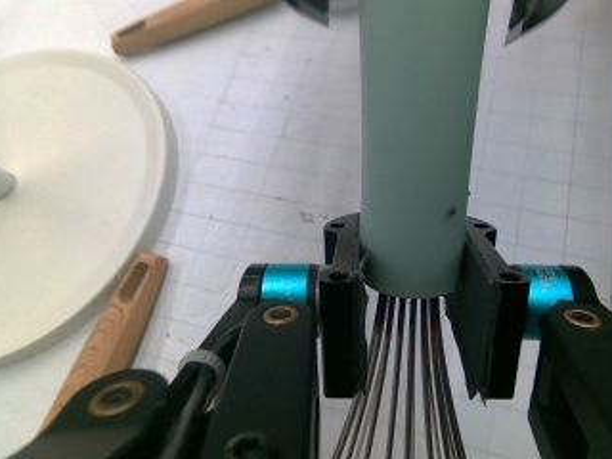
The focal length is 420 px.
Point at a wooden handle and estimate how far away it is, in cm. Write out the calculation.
Pixel: (115, 339)
Edges: (91, 337), (131, 360)
Size in the image = sqrt((131 - 91)**2 + (360 - 337)**2) = 46 px
Physical size ~ 2.2 cm
Depth = focal length * physical size / size in the image = 420 * 2.2 / 46 = 20.1 cm
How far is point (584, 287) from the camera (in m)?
0.072
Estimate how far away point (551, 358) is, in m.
0.066
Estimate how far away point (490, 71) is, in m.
0.252
